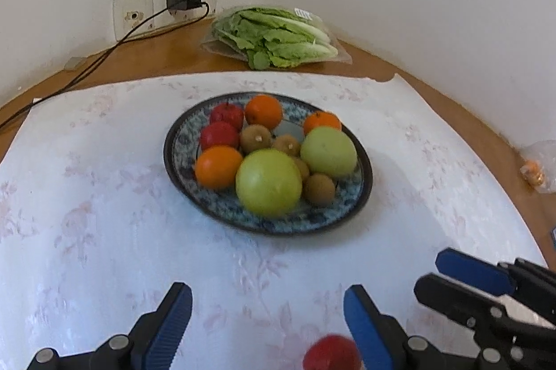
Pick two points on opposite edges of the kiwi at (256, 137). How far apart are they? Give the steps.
True span ~ 2.6 cm
Edges: (240, 142), (270, 133)
Span in pixels = sqrt((270 - 240)**2 + (142 - 133)**2) = 31 px
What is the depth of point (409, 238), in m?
0.213
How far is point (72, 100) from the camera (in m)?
0.262
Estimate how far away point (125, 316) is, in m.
0.141
